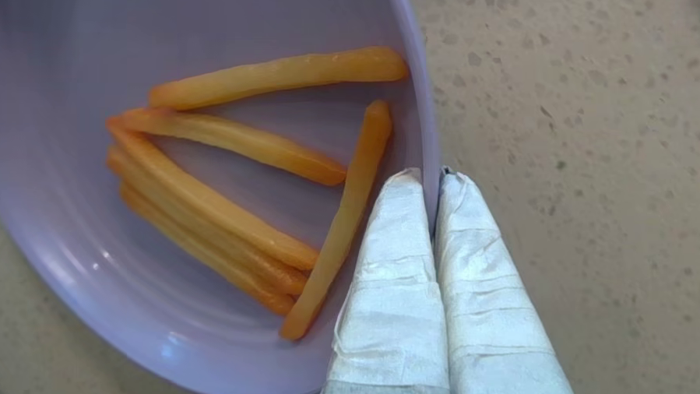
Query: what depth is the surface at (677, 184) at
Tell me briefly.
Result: The surface at (677, 184) has a depth from the camera of 179 mm.
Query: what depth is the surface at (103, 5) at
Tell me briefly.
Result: The surface at (103, 5) has a depth from the camera of 195 mm.
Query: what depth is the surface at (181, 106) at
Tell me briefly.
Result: The surface at (181, 106) has a depth from the camera of 190 mm.
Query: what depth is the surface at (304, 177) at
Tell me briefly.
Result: The surface at (304, 177) has a depth from the camera of 184 mm.
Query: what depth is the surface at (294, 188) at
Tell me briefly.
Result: The surface at (294, 188) has a depth from the camera of 187 mm.
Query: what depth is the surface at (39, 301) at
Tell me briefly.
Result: The surface at (39, 301) has a depth from the camera of 249 mm.
